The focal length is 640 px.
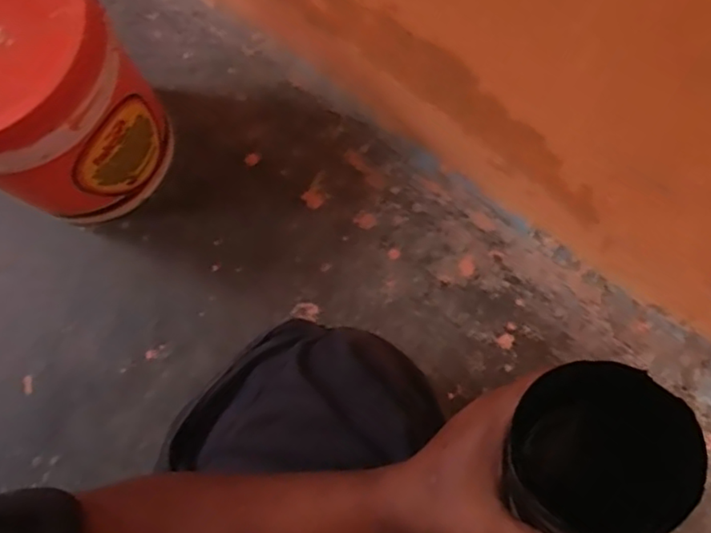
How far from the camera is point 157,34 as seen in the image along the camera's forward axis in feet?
2.46

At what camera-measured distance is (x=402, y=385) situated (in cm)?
45.8

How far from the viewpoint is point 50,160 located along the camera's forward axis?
22.14 inches

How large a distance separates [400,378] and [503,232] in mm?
236

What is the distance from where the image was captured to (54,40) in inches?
20.80

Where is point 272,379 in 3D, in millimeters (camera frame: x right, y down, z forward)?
(-57, 80, 459)

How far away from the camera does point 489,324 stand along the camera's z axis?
0.60m

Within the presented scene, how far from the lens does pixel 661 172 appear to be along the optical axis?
1.355 ft

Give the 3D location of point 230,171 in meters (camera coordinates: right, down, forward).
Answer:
(-0.130, -0.100, 0.686)

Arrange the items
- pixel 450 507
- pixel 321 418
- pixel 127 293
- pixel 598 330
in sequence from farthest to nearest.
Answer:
pixel 127 293 → pixel 598 330 → pixel 321 418 → pixel 450 507

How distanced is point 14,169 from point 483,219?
1.389 ft

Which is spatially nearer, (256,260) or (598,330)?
(598,330)

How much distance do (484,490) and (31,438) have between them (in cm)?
48.4

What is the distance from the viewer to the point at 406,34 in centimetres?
51.3

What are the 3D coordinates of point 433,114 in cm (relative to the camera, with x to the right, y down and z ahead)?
(7.5, -14.6, 60.1)

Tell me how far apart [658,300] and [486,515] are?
1.081 feet

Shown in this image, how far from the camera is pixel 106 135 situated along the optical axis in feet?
1.92

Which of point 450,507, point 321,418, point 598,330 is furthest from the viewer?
point 598,330

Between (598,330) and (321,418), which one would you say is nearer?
(321,418)

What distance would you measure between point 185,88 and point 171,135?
97 mm

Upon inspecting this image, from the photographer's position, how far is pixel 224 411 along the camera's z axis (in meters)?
0.46

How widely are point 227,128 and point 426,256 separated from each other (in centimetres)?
27.1
